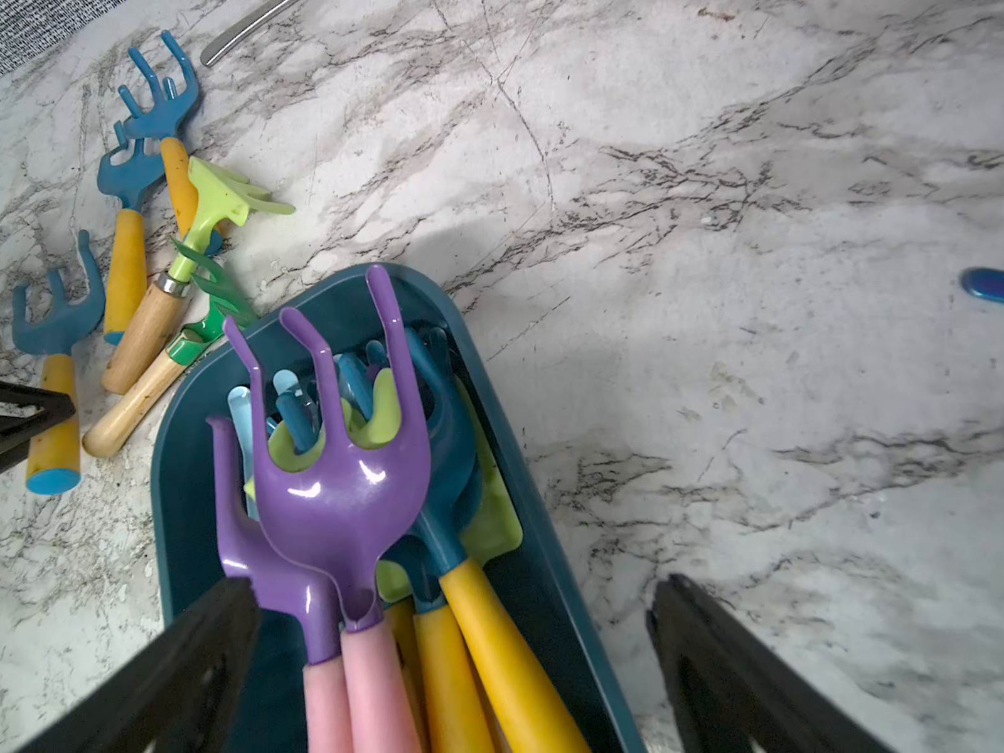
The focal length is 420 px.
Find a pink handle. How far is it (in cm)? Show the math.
Location: (383, 723)
Opposite edges: (348, 698), (404, 686)
Apparent span = √((404 − 348)² + (698 − 686)²) = 57 px
True span ≈ 1.9 cm
Depth = focal length × true span ÷ apparent span = 420 × 1.9 ÷ 57 = 14.0 cm
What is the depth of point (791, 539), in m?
0.168
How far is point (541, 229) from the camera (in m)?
0.234
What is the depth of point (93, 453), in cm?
30.6
